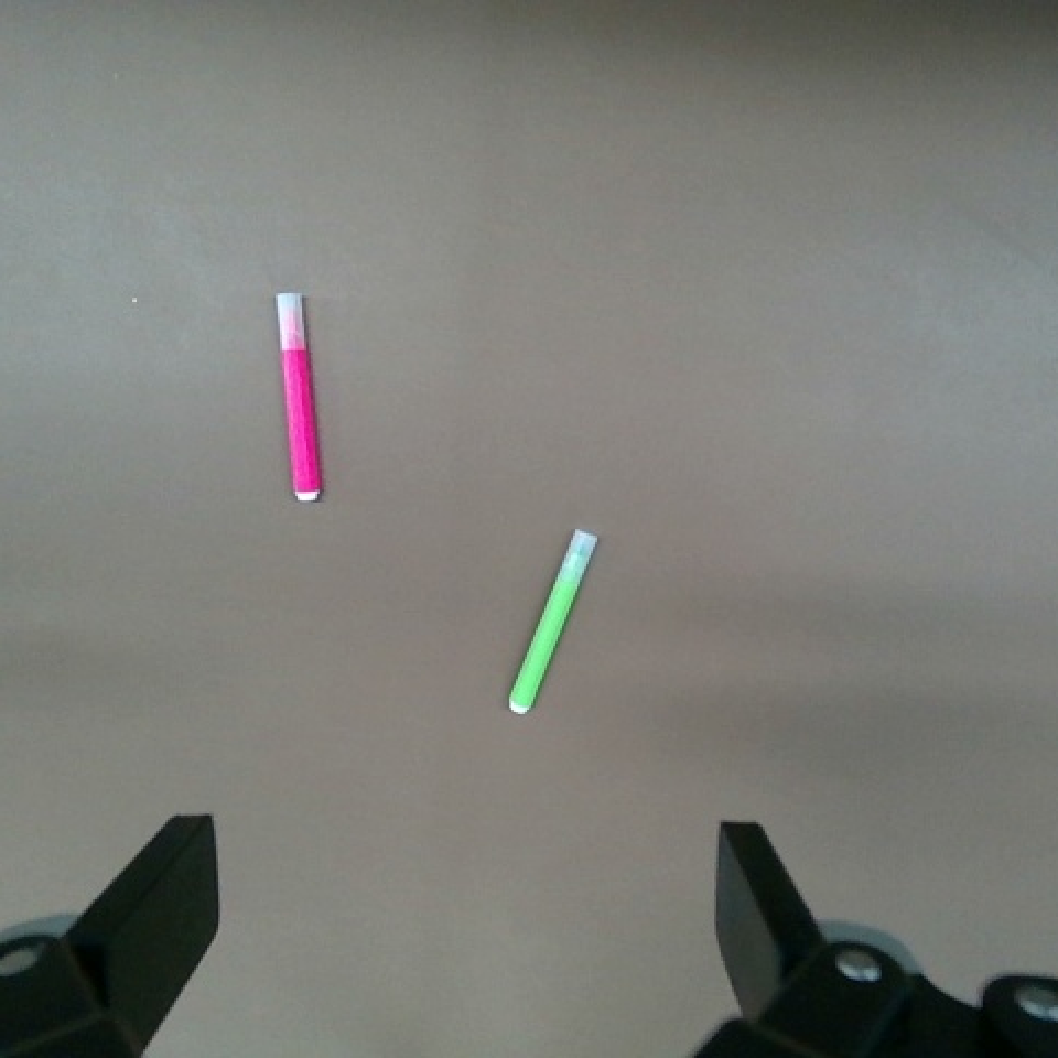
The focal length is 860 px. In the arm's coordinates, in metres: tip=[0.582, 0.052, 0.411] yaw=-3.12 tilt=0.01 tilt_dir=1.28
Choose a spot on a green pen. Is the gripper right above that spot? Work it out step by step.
Green pen: pixel (554, 622)
Spot straight below the gripper: (512, 543)
Gap right in the image ≈ 0.027 m
Gap up in the image ≈ -0.054 m
Image right, in the arm's axes = (cos(yaw), sin(yaw)) = (cos(-3.12), sin(-3.12)) = (-1.000, -0.022)
Image up, in the arm's axes = (-sin(yaw), cos(yaw)) = (0.022, -1.000)
Move = gap right × image right + gap up × image up = 0.027 × (-1.000, -0.022) + (-0.054) × (0.022, -1.000) = (-0.028, 0.053) m
New position = tip + move = (0.582, 0.052) + (-0.028, 0.053) = (0.554, 0.105) m
Length of the move = √((-0.028)² + 0.053²) = 0.060 m
Lined up (within 0.02 m)? 0.060 ≥ 0.02, so no
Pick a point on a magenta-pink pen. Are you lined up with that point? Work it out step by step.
Magenta-pink pen: pixel (298, 395)
Spot straight below the gripper: (512, 543)
Gap right in the image ≈ -0.138 m
Gap up in the image ≈ 0.099 m
Image right, in the arm's axes = (cos(yaw), sin(yaw)) = (cos(-3.12), sin(-3.12)) = (-1.000, -0.022)
Image up, in the arm's axes = (-sin(yaw), cos(yaw)) = (0.022, -1.000)
Move = gap right × image right + gap up × image up = -0.138 × (-1.000, -0.022) + 0.099 × (0.022, -1.000) = (0.140, -0.096) m
New position = tip + move = (0.582, 0.052) + (0.140, -0.096) = (0.722, -0.044) m
Length of the move = √(0.140² + (-0.096)²) = 0.170 m
Lined up (within 0.02 m)? 0.170 ≥ 0.02, so no
